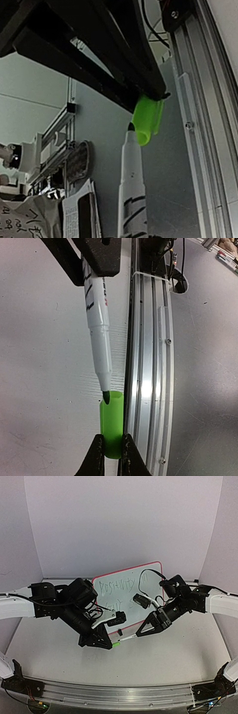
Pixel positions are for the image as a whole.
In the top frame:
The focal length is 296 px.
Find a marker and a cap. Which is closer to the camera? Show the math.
Marker: at (130, 202), depth ≈ 10.1 cm
Cap: at (146, 119), depth ≈ 14.8 cm
Compare the depths: 10.1 < 14.8
Closer to the camera: marker
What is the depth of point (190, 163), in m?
0.40
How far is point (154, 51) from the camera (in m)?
0.55
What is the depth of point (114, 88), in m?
0.16
